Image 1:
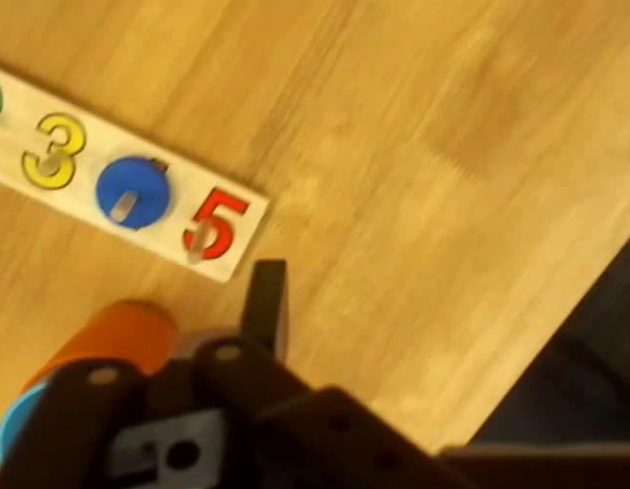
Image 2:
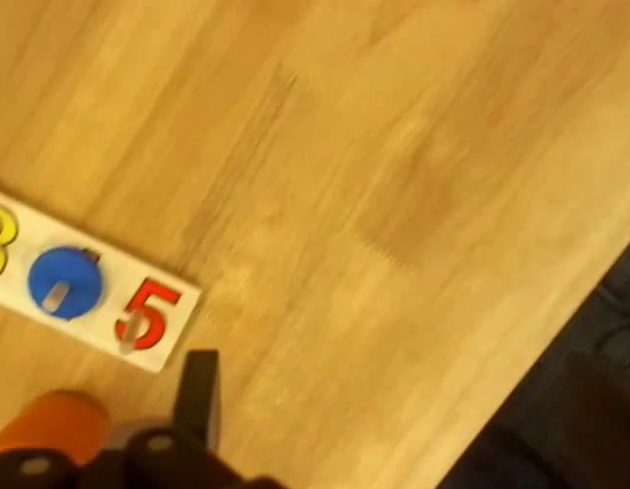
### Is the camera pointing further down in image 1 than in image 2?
Yes

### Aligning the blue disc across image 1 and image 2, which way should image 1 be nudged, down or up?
Down

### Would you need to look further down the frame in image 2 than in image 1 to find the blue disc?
Yes

